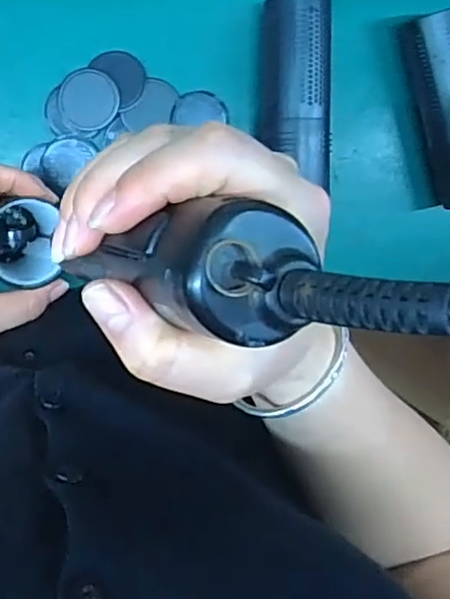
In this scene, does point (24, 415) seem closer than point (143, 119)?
Yes

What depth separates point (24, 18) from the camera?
1.563 feet

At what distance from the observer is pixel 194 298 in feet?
0.488

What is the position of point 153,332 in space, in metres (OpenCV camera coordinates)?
(-0.020, 0.009, 0.177)

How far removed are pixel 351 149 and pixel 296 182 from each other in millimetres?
404

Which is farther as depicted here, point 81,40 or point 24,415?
point 81,40

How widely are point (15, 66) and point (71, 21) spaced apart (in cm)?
6.1

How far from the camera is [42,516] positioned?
22.3cm

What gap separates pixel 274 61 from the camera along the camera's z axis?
481 mm

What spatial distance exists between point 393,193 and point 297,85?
5.92 inches

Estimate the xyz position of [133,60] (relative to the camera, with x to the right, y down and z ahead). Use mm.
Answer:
(-74, -196, 484)

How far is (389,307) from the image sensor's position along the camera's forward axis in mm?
127

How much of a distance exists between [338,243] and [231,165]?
0.437 metres

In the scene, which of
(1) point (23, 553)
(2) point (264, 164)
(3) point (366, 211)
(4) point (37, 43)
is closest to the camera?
(2) point (264, 164)

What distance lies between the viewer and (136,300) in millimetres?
178

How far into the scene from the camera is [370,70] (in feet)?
1.740

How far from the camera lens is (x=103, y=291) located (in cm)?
17.8

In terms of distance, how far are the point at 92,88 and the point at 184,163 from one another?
35.8 centimetres

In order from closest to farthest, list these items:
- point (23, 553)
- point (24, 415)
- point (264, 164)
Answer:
point (264, 164) < point (23, 553) < point (24, 415)

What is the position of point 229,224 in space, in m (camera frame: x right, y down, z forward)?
(0.001, -0.018, 0.148)

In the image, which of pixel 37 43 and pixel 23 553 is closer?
pixel 23 553

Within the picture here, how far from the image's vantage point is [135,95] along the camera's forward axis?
486 millimetres

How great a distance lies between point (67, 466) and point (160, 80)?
13.60 inches
